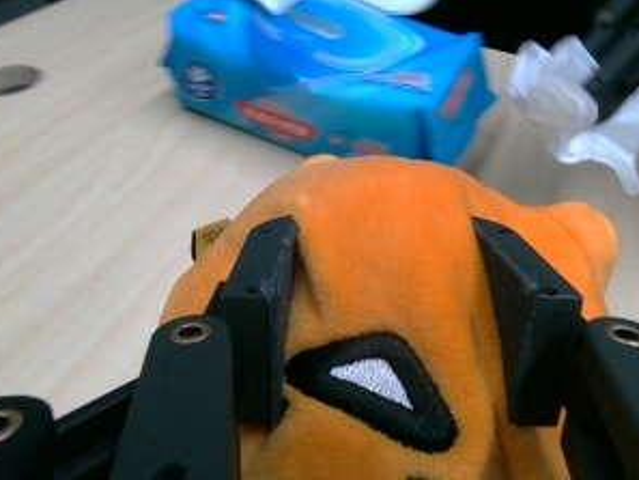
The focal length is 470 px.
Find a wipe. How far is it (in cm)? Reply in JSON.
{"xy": [545, 89], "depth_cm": 19.6}
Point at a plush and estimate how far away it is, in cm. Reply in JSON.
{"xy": [396, 390], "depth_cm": 8.1}
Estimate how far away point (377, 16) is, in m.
0.326
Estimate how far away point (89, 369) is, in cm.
20.4
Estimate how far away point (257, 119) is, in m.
0.308
